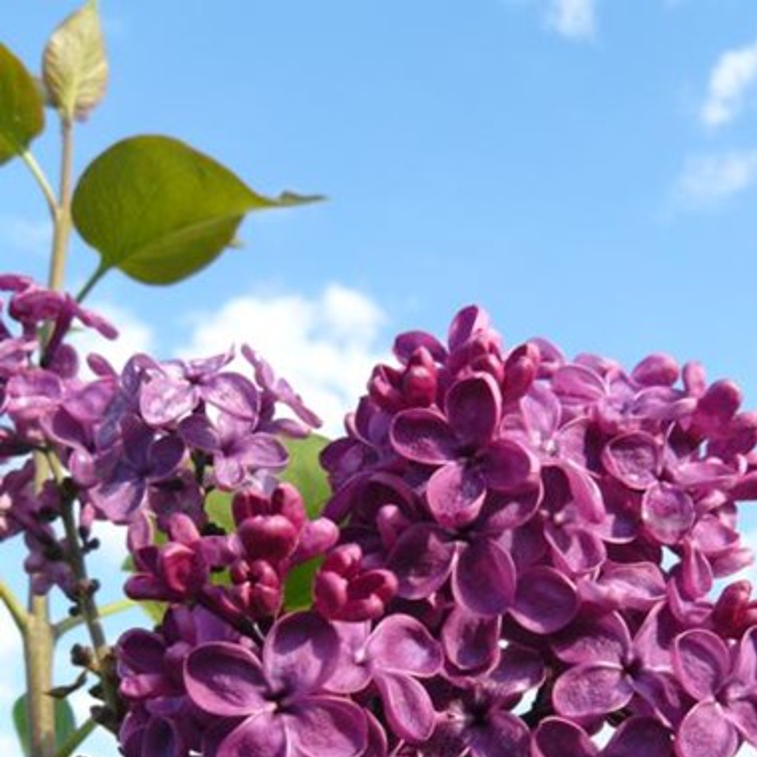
range to the green leaf at pixel column 162, row 208: 17.7 inches
the surface at column 728, row 409 distance to camera: 15.1 inches
the surface at column 471, row 560 range from camera: 13.6 inches
distance camera to the surface at column 732, row 714: 13.8 inches
est. distance the surface at column 732, row 714 to the green leaf at pixel column 162, row 208: 6.0 inches
the surface at column 174, row 740 depth value: 13.5 inches
